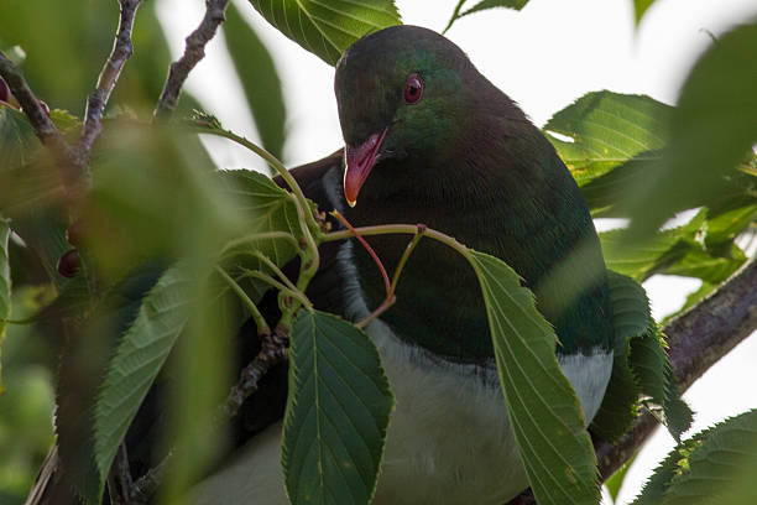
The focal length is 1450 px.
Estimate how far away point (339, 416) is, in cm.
58.2
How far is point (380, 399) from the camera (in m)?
0.584
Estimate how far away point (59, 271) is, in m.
0.672
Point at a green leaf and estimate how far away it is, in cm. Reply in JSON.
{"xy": [137, 366], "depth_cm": 51.5}
